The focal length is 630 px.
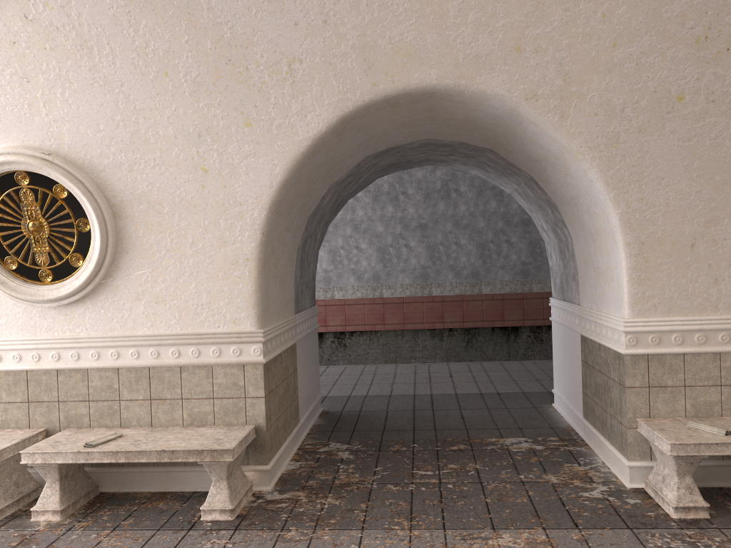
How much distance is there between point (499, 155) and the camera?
5.95 metres

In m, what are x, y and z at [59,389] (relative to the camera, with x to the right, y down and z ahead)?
(-2.41, 0.91, 4.98)

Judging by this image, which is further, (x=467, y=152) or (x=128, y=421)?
(x=467, y=152)

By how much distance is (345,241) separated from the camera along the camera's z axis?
1281 centimetres

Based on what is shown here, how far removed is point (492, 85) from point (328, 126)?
1127 mm

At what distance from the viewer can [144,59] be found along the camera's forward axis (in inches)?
162

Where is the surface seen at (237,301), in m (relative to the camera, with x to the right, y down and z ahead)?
(-0.98, 0.21, 4.83)

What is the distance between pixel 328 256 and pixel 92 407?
8214mm

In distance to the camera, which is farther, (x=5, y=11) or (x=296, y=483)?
(x=296, y=483)

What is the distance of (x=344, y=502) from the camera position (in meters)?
4.53

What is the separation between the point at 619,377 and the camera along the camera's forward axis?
474 centimetres

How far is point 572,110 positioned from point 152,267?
10.6 ft

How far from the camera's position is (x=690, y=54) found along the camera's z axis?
3.95 m

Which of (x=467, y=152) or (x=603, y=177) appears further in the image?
(x=467, y=152)

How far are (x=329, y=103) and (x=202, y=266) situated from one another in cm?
158

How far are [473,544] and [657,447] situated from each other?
1.53 metres

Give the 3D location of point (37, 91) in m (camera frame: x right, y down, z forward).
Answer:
(-2.23, -1.24, 4.30)

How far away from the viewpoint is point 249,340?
4.82 meters

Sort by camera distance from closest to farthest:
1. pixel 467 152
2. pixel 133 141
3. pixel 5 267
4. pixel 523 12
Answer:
pixel 523 12
pixel 133 141
pixel 5 267
pixel 467 152

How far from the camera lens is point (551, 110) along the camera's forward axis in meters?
4.21

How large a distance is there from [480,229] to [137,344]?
28.7 feet

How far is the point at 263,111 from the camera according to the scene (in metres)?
4.31

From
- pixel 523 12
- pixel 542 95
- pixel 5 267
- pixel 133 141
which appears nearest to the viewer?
pixel 523 12
